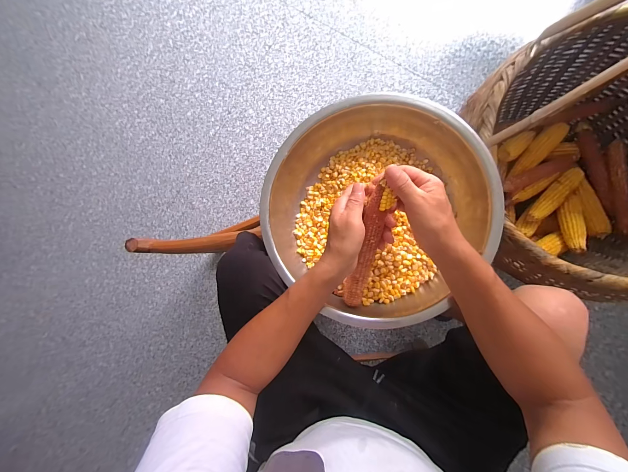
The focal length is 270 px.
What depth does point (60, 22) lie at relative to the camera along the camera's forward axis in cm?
109.8

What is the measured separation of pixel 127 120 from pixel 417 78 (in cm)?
108.3

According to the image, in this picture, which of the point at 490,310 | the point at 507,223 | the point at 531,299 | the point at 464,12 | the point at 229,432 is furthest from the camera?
the point at 464,12

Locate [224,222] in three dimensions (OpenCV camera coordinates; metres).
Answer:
(-0.324, -0.049, 0.962)

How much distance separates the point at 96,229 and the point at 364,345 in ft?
3.630

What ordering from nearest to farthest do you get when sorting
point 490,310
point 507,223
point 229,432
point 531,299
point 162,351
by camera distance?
point 229,432 → point 490,310 → point 531,299 → point 507,223 → point 162,351

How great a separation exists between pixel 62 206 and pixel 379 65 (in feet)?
4.361

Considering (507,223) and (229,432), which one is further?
(507,223)

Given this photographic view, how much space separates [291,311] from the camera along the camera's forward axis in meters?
0.359

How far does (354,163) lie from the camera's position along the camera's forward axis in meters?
0.504

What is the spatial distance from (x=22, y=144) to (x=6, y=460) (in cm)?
128.8

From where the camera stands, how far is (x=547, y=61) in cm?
58.5

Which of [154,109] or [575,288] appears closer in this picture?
[575,288]

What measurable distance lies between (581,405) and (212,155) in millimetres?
1067

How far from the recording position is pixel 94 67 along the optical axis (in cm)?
107.6

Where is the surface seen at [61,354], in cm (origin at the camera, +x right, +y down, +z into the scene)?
(-98.6, 46.3, 103.8)

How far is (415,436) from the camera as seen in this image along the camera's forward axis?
0.410 metres

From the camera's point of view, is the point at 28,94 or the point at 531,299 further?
the point at 28,94

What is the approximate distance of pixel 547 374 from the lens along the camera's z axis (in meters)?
0.299

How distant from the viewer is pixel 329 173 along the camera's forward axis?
52.0cm

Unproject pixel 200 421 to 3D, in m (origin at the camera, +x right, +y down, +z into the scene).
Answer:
(-0.123, 0.201, 0.288)

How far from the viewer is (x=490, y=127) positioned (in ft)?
1.526

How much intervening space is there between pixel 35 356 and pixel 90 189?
2.323 ft
